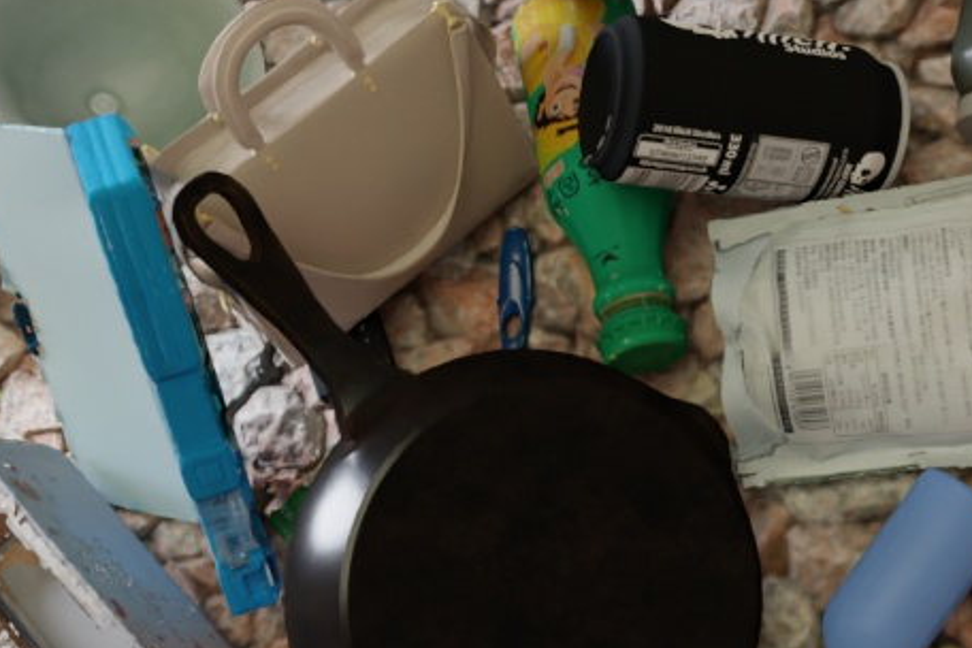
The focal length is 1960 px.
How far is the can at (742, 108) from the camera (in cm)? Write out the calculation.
Edge pixels: (579, 94), (907, 140)
Physical size ≈ 16.1 cm
Apparent size = √((907 − 579)² + (140 − 94)²) = 331 px
Distance = focal length × physical size / apparent size = 1960 × 16.1 / 331 = 95.3 cm
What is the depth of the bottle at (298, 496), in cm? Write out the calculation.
Edge pixels: (399, 368), (277, 537)
Physical size ≈ 10.8 cm
Apparent size = √((399 − 277)² + (537 − 368)²) = 208 px
Distance = focal length × physical size / apparent size = 1960 × 10.8 / 208 = 101.8 cm
